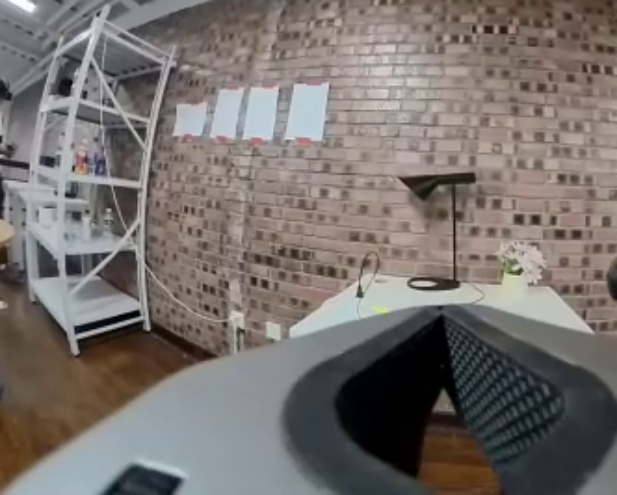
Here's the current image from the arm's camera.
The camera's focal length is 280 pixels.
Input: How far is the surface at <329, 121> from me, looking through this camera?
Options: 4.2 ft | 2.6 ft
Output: 4.2 ft
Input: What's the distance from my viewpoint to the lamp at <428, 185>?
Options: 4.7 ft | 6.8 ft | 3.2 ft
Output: 3.2 ft
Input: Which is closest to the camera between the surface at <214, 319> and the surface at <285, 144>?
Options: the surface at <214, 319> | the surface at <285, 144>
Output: the surface at <285, 144>
